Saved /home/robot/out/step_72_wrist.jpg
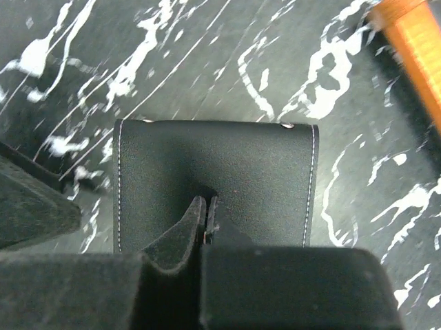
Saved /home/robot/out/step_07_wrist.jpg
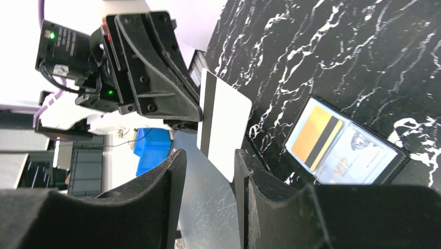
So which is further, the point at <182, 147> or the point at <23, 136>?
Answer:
The point at <23, 136>.
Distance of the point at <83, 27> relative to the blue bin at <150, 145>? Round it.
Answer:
About 48 cm.
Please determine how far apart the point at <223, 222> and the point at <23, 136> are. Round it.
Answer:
About 314 cm.
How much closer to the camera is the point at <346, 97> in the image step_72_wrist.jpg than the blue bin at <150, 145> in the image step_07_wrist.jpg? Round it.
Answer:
76 cm.
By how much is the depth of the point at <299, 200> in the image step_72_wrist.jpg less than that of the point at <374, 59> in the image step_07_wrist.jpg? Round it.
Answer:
12 cm.
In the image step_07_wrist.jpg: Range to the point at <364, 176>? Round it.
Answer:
About 27 cm.
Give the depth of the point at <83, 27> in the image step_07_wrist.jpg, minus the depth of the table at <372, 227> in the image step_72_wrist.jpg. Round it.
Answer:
44 cm.
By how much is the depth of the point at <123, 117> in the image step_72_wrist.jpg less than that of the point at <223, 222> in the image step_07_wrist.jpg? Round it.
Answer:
39 cm.
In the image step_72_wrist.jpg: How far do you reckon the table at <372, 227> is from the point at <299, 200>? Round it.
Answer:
About 5 cm.
